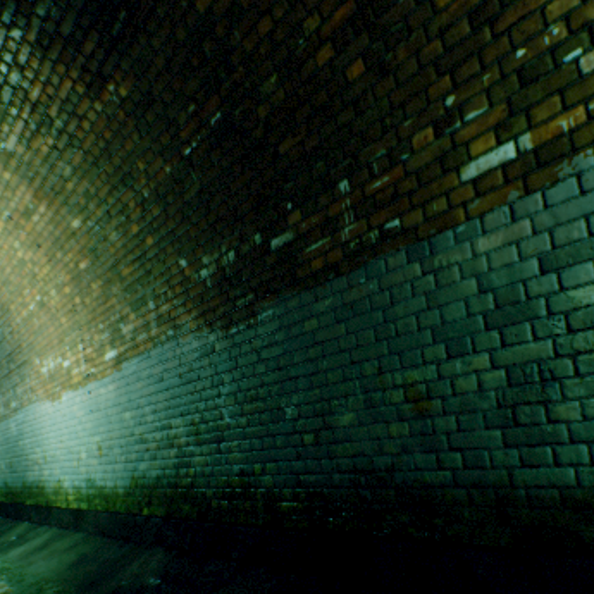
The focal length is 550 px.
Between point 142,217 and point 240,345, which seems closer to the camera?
point 240,345

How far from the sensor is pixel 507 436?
2.49 meters

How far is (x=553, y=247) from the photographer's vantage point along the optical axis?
2409 mm

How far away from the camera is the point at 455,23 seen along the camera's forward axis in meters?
2.82

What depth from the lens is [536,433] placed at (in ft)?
7.81

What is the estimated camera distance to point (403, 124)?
121 inches

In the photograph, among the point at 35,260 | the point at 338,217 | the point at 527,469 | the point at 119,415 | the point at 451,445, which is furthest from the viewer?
the point at 35,260

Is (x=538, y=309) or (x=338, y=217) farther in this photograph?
(x=338, y=217)

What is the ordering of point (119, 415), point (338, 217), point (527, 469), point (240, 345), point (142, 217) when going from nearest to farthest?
point (527, 469)
point (338, 217)
point (240, 345)
point (142, 217)
point (119, 415)

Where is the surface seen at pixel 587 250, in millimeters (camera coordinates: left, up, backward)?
(-1202, 178, -2294)

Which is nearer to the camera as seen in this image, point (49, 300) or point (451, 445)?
point (451, 445)

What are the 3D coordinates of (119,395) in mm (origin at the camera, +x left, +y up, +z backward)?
(2008, -1143, -6180)

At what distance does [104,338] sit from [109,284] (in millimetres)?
705

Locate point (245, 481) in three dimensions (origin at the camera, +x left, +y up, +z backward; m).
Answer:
(0.40, -1.45, -4.14)

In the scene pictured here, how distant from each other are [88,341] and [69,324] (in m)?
0.64

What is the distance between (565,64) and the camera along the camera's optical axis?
243 centimetres

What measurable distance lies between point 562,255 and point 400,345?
976 mm

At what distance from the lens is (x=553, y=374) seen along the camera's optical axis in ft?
7.71

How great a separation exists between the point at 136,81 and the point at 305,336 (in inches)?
96.8

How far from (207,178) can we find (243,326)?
1.21 m

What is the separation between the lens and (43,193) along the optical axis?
6.27 metres

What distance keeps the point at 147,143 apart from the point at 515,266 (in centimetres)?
343

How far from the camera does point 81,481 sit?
7108 millimetres
